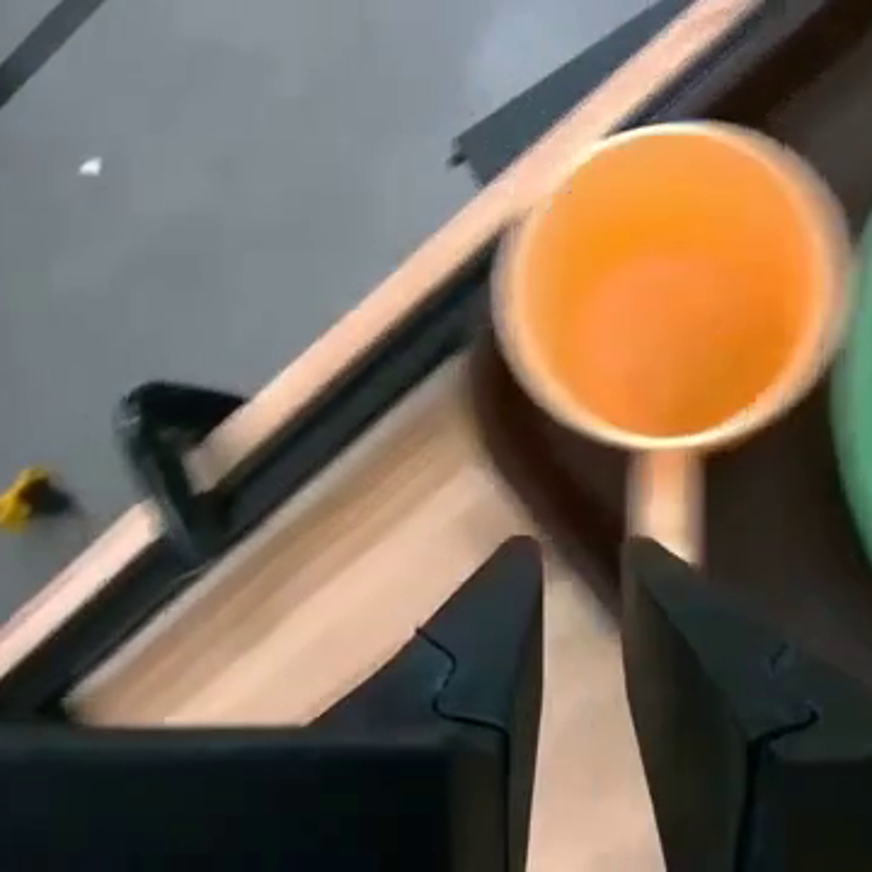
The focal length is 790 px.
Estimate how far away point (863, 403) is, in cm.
24.5
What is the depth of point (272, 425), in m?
0.318
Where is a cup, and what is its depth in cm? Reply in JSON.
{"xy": [672, 287], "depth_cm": 26.3}
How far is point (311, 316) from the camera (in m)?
1.316
